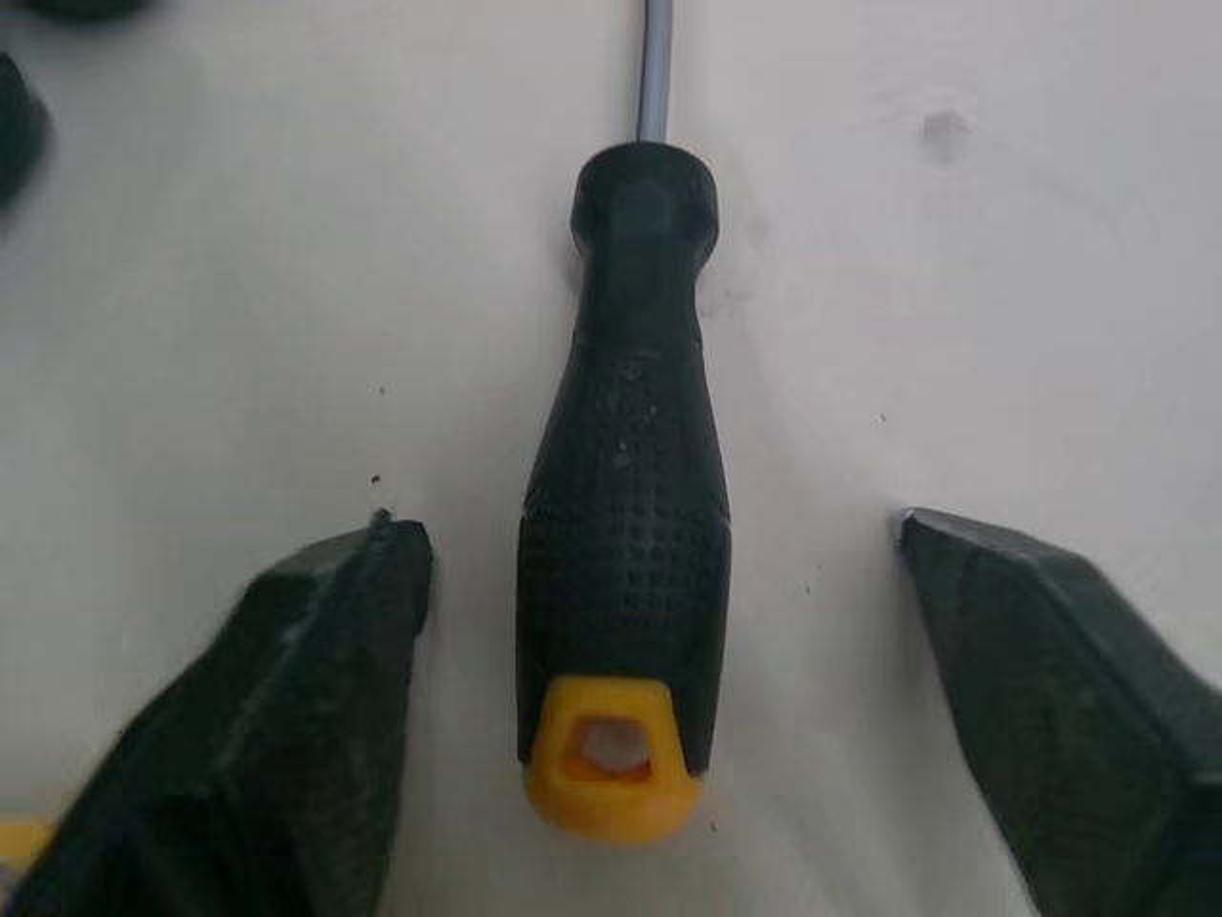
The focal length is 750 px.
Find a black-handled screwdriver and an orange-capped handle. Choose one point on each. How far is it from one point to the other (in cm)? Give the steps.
Black-handled screwdriver: at (625, 516), depth ≈ 8.0 cm
Orange-capped handle: at (642, 803), depth ≈ 7.5 cm
Difference across the image ≈ 2.9 cm
Depth difference = 8.0 - 7.5 = 0.5 cm
Total distance = √(difference across the image² + depth difference²) = √(2.9² + 0.5²) = 2.9 cm
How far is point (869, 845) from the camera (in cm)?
8.7
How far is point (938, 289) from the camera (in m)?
0.109
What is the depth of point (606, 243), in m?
0.095
